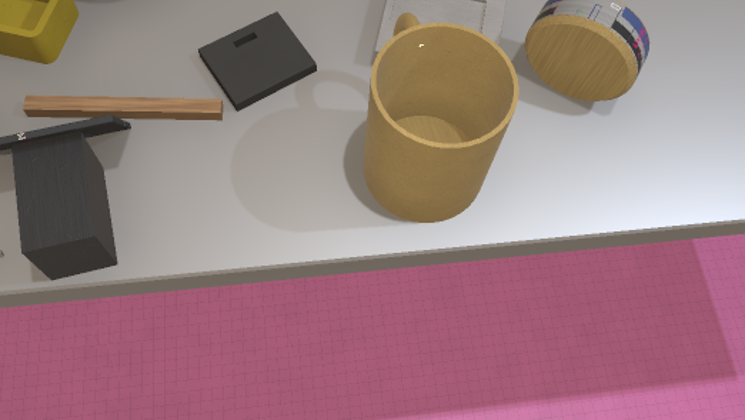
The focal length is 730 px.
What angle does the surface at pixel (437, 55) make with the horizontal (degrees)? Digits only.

90

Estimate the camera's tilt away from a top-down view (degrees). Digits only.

24

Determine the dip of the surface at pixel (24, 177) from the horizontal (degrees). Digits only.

0

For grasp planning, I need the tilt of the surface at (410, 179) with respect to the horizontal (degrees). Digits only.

90

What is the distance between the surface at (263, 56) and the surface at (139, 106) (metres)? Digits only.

0.099

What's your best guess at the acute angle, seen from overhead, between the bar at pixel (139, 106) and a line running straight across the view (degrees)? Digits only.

1

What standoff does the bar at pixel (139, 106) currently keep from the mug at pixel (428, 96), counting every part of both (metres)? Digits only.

0.109

